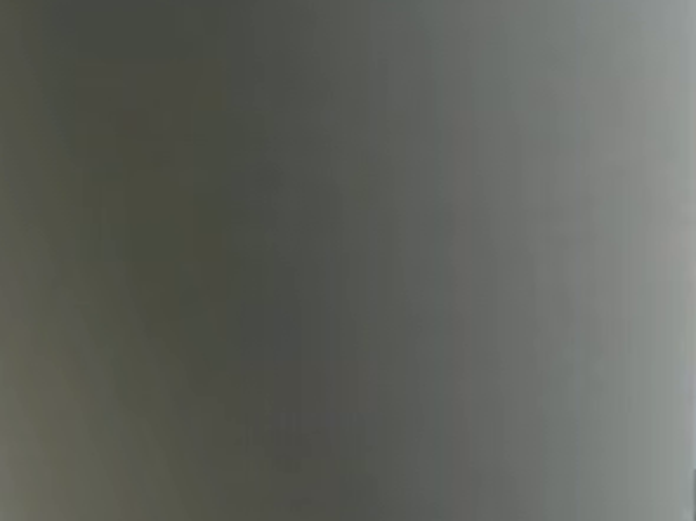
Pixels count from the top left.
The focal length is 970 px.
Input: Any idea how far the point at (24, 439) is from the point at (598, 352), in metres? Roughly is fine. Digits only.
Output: 0.03
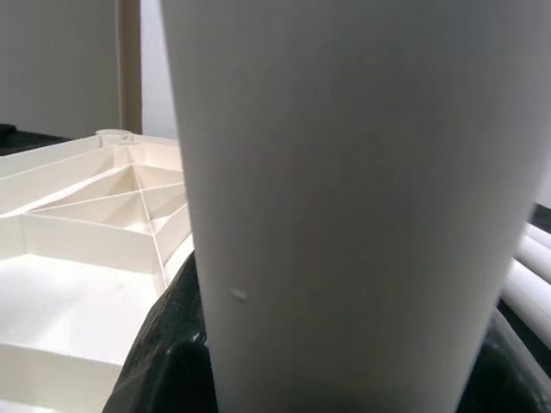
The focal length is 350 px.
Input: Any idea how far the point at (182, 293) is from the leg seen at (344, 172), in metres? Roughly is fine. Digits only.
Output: 0.04
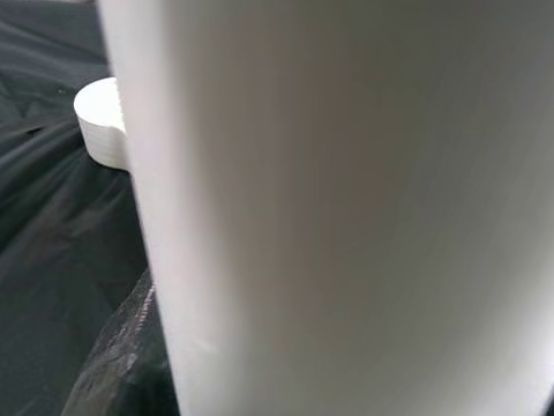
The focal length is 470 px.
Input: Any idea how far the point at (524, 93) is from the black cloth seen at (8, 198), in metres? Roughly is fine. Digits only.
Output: 0.21
